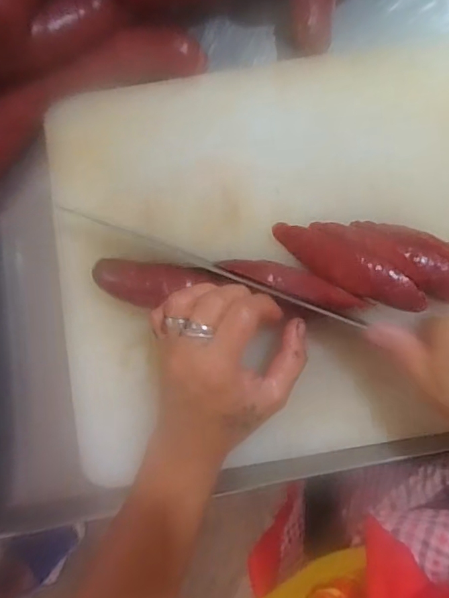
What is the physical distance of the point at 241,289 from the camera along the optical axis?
1.079 feet

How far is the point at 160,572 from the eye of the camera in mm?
333

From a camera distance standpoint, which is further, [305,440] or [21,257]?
[21,257]

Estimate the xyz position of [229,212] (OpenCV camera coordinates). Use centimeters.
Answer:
(0.8, -6.6, 38.3)

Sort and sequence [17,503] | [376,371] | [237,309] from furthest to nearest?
[17,503], [376,371], [237,309]

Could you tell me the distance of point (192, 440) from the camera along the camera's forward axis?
0.35m

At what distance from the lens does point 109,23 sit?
1.308 feet

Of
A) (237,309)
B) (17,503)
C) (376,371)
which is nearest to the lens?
(237,309)

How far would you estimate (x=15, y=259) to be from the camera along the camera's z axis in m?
0.54

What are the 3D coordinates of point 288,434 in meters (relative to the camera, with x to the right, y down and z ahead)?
(0.050, 0.095, 0.366)

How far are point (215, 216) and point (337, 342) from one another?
13.1cm

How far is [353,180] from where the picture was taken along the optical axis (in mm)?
367

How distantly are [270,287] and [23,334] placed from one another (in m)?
0.30

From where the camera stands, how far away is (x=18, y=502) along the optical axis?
0.52m

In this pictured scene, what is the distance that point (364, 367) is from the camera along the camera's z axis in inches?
14.40

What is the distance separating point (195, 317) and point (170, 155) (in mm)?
145

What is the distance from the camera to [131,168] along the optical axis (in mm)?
404

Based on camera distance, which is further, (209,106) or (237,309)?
(209,106)

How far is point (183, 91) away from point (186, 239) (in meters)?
0.12

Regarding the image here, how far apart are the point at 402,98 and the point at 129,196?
22.0 cm

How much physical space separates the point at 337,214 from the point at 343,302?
7.2 centimetres

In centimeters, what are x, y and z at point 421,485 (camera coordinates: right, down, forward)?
(13.8, 12.8, 33.9)
